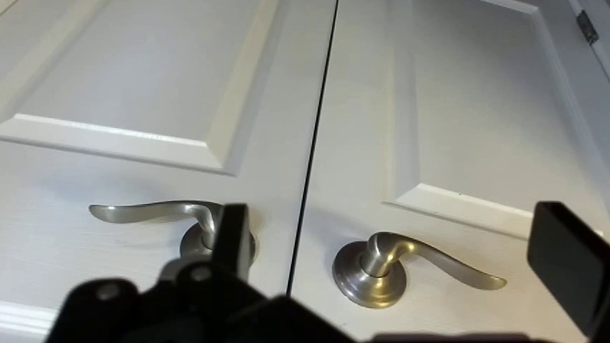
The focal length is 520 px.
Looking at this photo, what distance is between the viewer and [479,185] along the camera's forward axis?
0.592m

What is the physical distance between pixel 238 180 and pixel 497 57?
0.506 metres

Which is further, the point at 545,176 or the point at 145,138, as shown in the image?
the point at 545,176

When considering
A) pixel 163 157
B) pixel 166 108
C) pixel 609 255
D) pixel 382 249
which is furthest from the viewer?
pixel 166 108

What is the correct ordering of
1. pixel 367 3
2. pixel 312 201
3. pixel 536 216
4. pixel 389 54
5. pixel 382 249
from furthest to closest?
pixel 367 3 > pixel 389 54 > pixel 312 201 > pixel 382 249 > pixel 536 216

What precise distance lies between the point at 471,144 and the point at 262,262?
322mm

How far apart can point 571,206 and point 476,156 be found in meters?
0.118

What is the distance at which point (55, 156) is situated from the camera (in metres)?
0.534

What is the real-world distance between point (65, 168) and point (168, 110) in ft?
0.444

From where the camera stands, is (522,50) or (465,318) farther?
(522,50)

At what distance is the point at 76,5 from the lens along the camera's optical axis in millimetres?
758

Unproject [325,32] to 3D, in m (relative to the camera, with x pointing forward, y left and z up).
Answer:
(0.767, -0.029, 0.203)

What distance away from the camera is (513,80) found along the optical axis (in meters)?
0.785

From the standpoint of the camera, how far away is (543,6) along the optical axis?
1.004 metres

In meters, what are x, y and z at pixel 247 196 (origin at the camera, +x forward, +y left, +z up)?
(0.519, 0.057, -0.024)

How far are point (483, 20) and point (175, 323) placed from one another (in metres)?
0.920

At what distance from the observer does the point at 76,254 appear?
17.72 inches

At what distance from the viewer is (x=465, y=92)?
73.0 centimetres

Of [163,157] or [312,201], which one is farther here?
[163,157]

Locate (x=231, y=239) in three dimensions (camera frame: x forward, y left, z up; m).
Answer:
(0.132, 0.019, -0.017)

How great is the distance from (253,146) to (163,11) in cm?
32.6

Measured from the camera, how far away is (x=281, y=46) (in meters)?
0.729

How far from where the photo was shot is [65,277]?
0.432m
